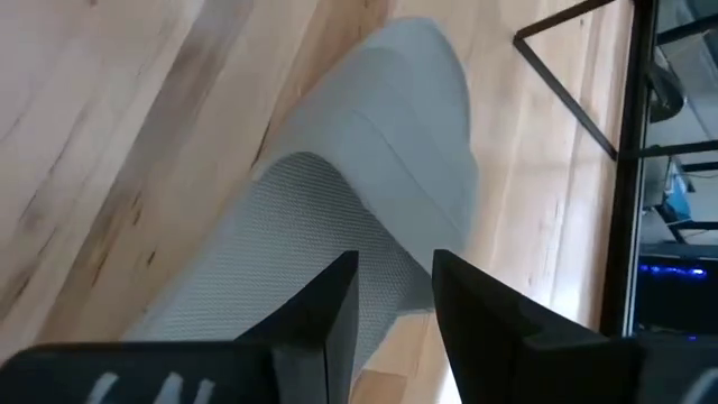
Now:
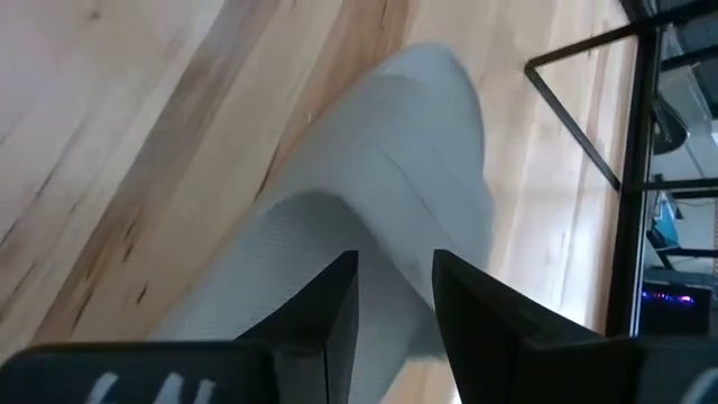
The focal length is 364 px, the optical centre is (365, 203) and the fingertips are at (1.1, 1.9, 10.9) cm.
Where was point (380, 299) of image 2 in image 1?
[371, 258]
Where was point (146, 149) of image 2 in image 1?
[147, 125]
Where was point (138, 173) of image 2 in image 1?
[141, 147]
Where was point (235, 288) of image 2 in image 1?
[235, 250]
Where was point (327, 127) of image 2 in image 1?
[316, 98]
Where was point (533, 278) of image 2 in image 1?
[527, 247]
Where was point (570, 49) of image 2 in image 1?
[559, 17]
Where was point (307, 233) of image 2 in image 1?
[300, 197]
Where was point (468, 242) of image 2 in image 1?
[453, 206]
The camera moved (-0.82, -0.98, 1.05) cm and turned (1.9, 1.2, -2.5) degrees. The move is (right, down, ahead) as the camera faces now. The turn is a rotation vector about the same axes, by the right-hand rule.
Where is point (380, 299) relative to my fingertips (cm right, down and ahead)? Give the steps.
In image 1: (371, 258)
Lens distortion: small
Without the rotation = (371, 258) rotated by (-1.9, -1.2, 2.5) degrees = (361, 270)
Parallax in y = 270 − 299 = -29 px
Pixels from centre = 270 − 203 = 67 px
Depth = (focal length × move down − pixels from centre × move ahead) ÷ parallax = (364 × (-0.98) − 67 × 1.05) ÷ (-29) = (-356.72 − 70.35) ÷ (-29) = -427.07 ÷ (-29) = 14.7 cm
Right of the camera = (x − centre x) × depth ÷ focal length = (380 − 365) × 14.7 ÷ 364 = 0.6 cm
Down from the camera = (y − centre y) × depth ÷ focal length = (299 − 203) × 14.7 ÷ 364 = 3.9 cm
Offset = (right, down, depth) − fingertips = (0.6, 3.9, 14.7) − (1.1, 1.9, 10.9) = (-0.5, 2.0, 3.8) cm
Would the fingertips close on that exact spot? no
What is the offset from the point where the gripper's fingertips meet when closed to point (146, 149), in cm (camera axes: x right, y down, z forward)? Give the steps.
In image 1: (147, 125)
Lens distortion: small
Without the rotation = (147, 125) rotated by (-1.9, -1.2, 2.5) degrees = (141, 127)
Parallax in y = 127 − 149 = -22 px
Pixels from centre = 127 − 203 = -76 px
Depth = (focal length × move down − pixels from centre × move ahead) ÷ parallax = (364 × (-0.98) − (-76) × 1.05) ÷ (-22) = (-356.72 − (-79.8)) ÷ (-22) = -276.92 ÷ (-22) = 12.6 cm
Right of the camera = (x − centre x) × depth ÷ focal length = (146 − 365) × 12.6 ÷ 364 = -7.6 cm
Down from the camera = (y − centre y) × depth ÷ focal length = (149 − 203) × 12.6 ÷ 364 = -1.9 cm
Offset = (right, down, depth) − fingertips = (-7.6, -1.9, 12.6) − (1.1, 1.9, 10.9) = (-8.7, -3.8, 1.7) cm
Would the fingertips close on that exact spot? no
